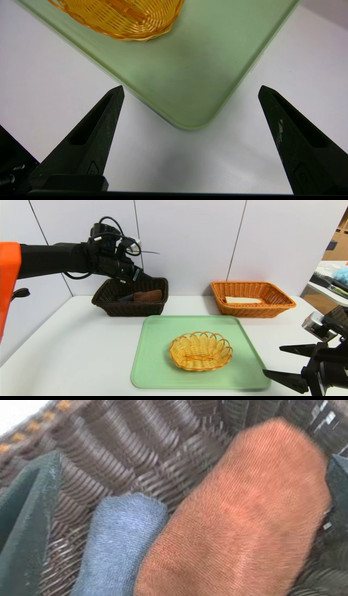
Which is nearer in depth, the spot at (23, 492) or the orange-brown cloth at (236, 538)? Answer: spot at (23, 492)
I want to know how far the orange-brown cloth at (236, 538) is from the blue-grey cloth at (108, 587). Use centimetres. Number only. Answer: 8.0
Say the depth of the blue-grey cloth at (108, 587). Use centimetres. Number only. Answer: 22.9
